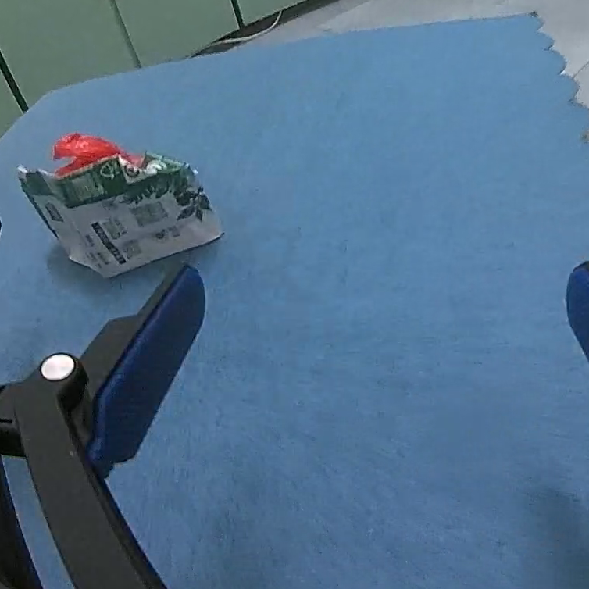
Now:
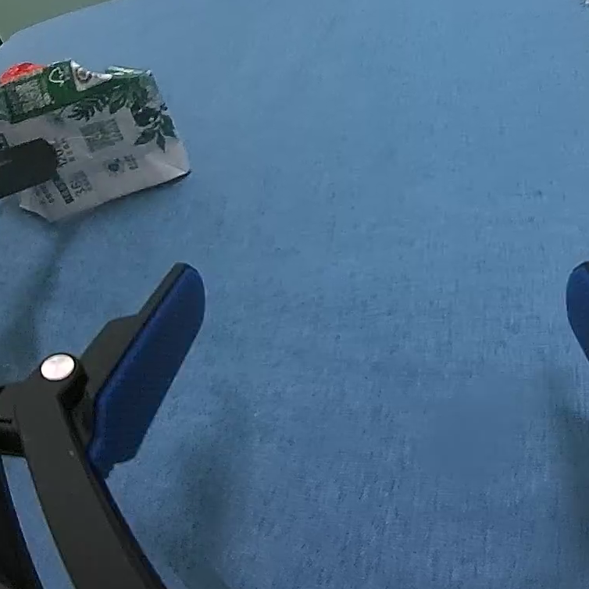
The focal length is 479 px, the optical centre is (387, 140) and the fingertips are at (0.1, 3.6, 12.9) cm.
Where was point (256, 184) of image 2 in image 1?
[280, 243]
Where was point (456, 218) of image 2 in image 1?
[444, 267]
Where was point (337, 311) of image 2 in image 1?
[348, 339]
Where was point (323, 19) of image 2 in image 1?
[333, 99]
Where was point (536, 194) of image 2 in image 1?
[510, 246]
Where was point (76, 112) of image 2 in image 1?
[127, 199]
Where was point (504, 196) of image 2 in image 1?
[484, 248]
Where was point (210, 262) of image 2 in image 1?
[244, 306]
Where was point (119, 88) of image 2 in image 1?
[163, 179]
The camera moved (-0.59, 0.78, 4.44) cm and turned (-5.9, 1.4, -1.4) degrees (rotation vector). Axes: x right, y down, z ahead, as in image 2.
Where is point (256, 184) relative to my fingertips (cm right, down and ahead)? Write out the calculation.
Match in image 1: (280, 243)
Lens distortion: small
Without the rotation = (280, 243) rotated by (5.9, -1.4, 1.4) degrees = (268, 190)
Parallax in x = 268 - 256 = 12 px
Pixels from centre = 268 - 387 = -119 px
Depth = (focal length * move right - pixels from centre * move ahead) / parallax = (479 * (-0.59) - (-119) * 4.44) / 12 = (-282.61 - (-528.36)) / 12 = 245.75 / 12 = 20.5 cm
Right of the camera ~ -5.8 cm
Down from the camera ~ 1.9 cm
Offset = (right, down, depth) - fingertips = (-5.8, 1.9, 20.5) - (0.1, 3.6, 12.9) = (-5.9, -1.7, 7.6) cm
Between the fingers? no
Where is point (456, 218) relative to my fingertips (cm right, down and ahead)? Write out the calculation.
Match in image 1: (444, 267)
Lens distortion: small
Without the rotation = (444, 267) rotated by (5.9, -1.4, 1.4) degrees = (429, 216)
Parallax in x = 429 - 456 = -27 px
Pixels from centre = 429 - 387 = 42 px
Depth = (focal length * move right - pixels from centre * move ahead) / parallax = (479 * (-0.59) - 42 * 4.44) / (-27) = (-282.61 - 186.48) / (-27) = -469.09 / (-27) = 17.4 cm
Right of the camera = (x - centre x) * depth / focal length = (456 - 387) * 17.4 / 479 = 2.5 cm
Down from the camera = (y - centre y) * depth / focal length = (218 - 140) * 17.4 / 479 = 2.8 cm
Offset = (right, down, depth) - fingertips = (2.5, 2.8, 17.4) - (0.1, 3.6, 12.9) = (2.4, -0.8, 4.5) cm
Between the fingers? no
